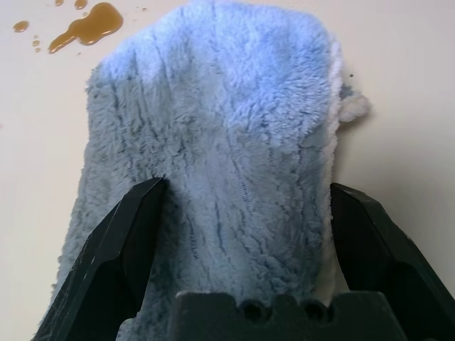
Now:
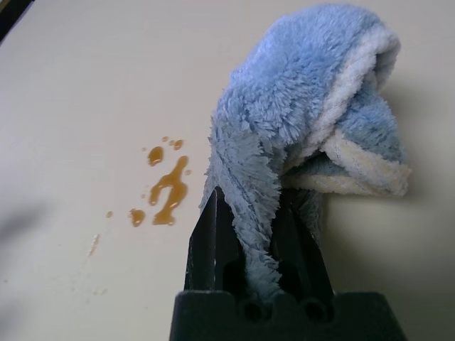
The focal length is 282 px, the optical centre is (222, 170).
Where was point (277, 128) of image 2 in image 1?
moved
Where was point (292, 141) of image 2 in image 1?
moved
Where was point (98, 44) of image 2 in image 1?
out of view
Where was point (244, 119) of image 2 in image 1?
moved
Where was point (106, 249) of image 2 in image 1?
out of view
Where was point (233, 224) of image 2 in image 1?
moved
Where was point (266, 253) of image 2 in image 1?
moved
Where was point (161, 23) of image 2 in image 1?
out of view
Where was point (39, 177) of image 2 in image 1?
out of view
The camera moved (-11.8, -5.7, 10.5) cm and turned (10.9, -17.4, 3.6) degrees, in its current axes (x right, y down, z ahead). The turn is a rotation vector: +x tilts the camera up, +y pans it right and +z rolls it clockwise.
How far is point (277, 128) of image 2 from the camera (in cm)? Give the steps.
Same point in image 1: it moved, so can't triangulate
Depth ≈ 9.6 cm
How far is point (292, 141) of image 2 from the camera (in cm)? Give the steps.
Same point in image 1: it moved, so can't triangulate
Depth ≈ 9.9 cm
